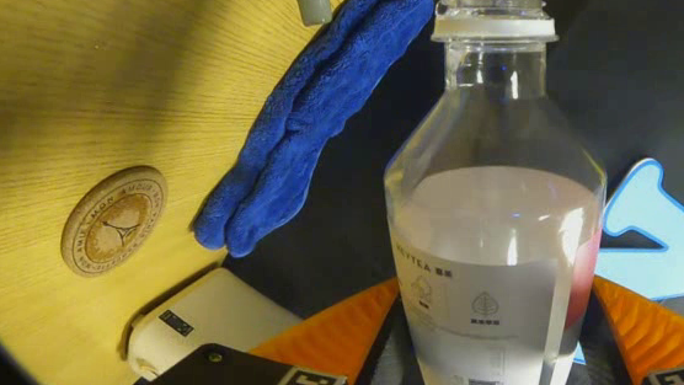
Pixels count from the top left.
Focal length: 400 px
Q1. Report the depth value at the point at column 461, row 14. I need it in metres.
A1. 0.071 m

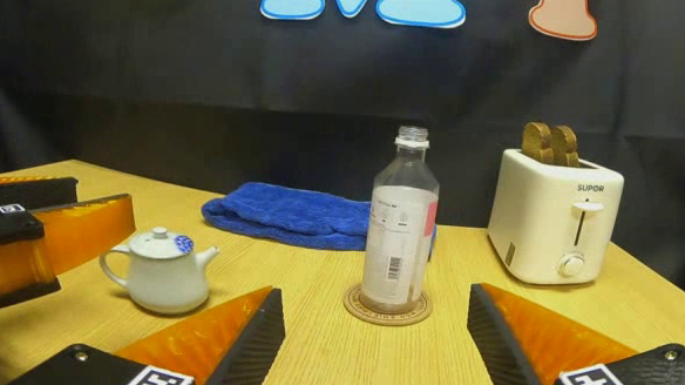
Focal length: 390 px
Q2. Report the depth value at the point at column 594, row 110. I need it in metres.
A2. 0.536 m

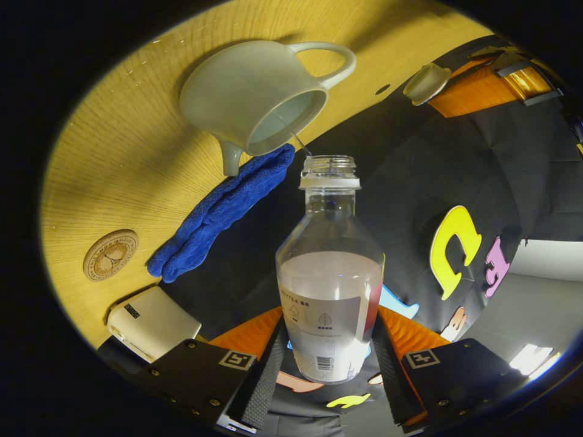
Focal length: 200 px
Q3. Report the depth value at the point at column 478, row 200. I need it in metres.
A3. 0.491 m

